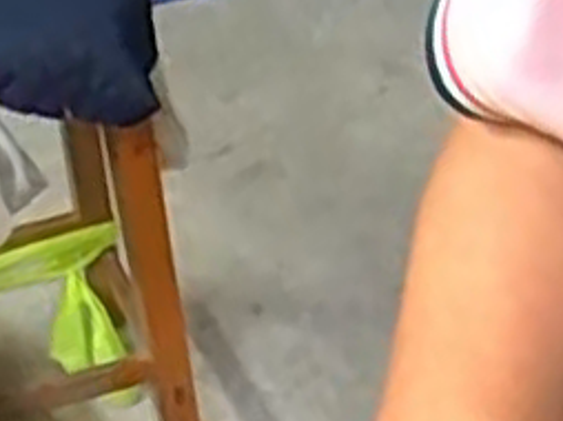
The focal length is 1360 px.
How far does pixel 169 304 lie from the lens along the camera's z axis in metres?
1.246

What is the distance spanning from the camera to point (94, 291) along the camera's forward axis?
1473 mm

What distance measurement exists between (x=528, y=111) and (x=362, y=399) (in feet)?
4.083

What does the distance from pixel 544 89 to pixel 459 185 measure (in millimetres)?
41

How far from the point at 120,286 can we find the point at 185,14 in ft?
1.914

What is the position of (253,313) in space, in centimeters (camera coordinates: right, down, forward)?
(-3.3, 12.1, 159.0)

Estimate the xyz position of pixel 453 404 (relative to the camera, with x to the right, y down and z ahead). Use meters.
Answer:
(0.041, 0.047, 0.326)

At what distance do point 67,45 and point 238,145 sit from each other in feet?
2.813

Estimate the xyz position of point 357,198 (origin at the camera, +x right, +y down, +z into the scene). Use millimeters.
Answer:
(104, -16, 1857)

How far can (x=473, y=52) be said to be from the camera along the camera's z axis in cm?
37.4

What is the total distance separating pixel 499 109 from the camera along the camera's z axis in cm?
37.1

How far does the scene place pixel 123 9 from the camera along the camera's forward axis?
993 mm

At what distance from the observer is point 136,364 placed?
1.318 m

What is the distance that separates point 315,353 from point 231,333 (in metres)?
0.104

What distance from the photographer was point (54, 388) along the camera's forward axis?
1.267 m

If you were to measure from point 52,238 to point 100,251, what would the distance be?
0.230 ft

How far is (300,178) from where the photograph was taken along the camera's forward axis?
1841 millimetres

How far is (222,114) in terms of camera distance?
1850mm
